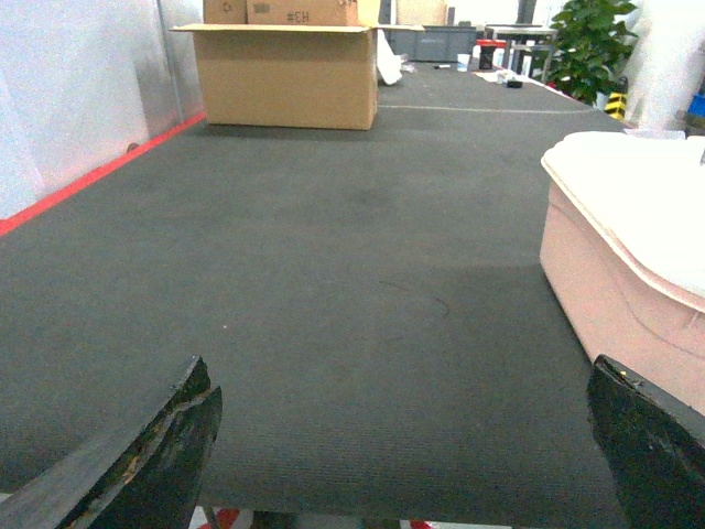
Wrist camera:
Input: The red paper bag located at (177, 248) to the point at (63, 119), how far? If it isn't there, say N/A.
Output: N/A
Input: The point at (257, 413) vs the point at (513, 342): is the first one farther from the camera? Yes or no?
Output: No.
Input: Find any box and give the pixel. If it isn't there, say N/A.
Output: (617, 299)
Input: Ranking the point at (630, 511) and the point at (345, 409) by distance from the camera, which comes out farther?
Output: My answer is the point at (345, 409).
